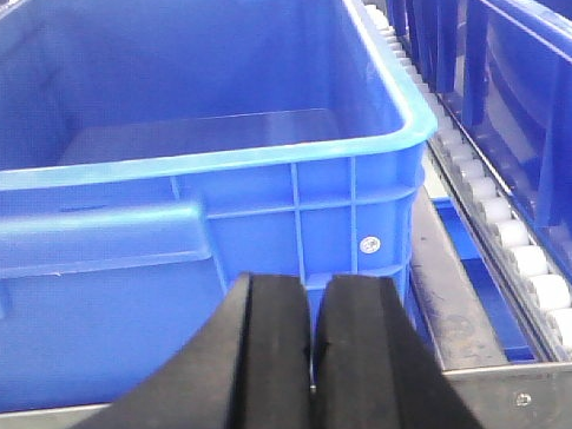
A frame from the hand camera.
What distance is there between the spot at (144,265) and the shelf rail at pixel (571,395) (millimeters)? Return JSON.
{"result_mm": 239}
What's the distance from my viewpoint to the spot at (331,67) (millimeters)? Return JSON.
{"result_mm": 631}
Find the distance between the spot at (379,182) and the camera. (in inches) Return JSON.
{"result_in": 10.7}
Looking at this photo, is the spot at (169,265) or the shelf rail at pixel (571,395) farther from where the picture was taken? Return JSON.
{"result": "shelf rail at pixel (571,395)"}
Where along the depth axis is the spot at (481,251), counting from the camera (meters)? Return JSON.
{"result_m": 0.500}
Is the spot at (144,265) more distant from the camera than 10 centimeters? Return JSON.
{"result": true}
